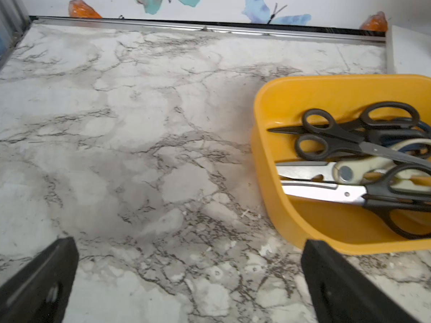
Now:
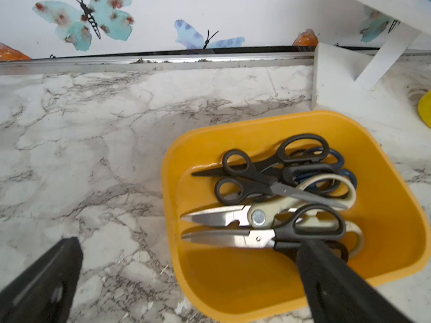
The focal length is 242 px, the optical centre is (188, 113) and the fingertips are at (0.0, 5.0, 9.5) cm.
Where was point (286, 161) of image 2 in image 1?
[372, 125]
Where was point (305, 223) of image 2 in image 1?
[398, 185]
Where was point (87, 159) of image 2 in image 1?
[162, 105]
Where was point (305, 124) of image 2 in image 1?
[395, 88]
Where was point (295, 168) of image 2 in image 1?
[384, 132]
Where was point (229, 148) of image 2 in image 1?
[310, 107]
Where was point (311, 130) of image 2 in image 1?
[400, 97]
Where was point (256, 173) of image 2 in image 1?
[342, 131]
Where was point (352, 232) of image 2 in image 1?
out of view
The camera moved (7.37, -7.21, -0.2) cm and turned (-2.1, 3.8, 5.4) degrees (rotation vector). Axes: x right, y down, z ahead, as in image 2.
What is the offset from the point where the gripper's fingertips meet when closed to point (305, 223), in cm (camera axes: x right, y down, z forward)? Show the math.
Same point in image 1: (398, 185)
Lens distortion: small
With the camera's turn undone = (398, 185) rotated by (2.1, -3.8, -5.4) degrees = (375, 154)
Parallax in x = 375 − 305 = 70 px
Pixels from centre = 375 − 188 = 187 px
Depth = (focal length × move right − pixels from centre × move ahead) / parallax = (242 × 7.37 − 187 × (-0.2)) / 70 = (1783.54 − (-37.4)) / 70 = 1820.94 / 70 = 26.0 cm
Right of the camera ≈ 12.5 cm
Down from the camera ≈ 11.0 cm
Offset = (right, down, depth) − fingertips = (12.5, 11.0, 26.0) − (0.0, 5.0, 9.5) = (12.5, 6.0, 16.5) cm
Would closing now pinch that exact spot? no
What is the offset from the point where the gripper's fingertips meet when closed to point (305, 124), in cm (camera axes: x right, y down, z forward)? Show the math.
Same point in image 1: (395, 88)
Lens distortion: small
With the camera's turn undone = (395, 88) rotated by (2.1, -3.8, -5.4) degrees = (366, 63)
Parallax in x = 366 − 305 = 61 px
Pixels from centre = 366 − 188 = 178 px
Depth = (focal length × move right − pixels from centre × move ahead) / parallax = (242 × 7.37 − 178 × (-0.2)) / 61 = (1783.54 − (-35.6)) / 61 = 1819.14 / 61 = 29.8 cm
Right of the camera ≈ 14.4 cm
Down from the camera ≈ 1.2 cm
Offset = (right, down, depth) − fingertips = (14.4, 1.2, 29.8) − (0.0, 5.0, 9.5) = (14.4, -3.8, 20.3) cm
Would closing now pinch that exact spot? no
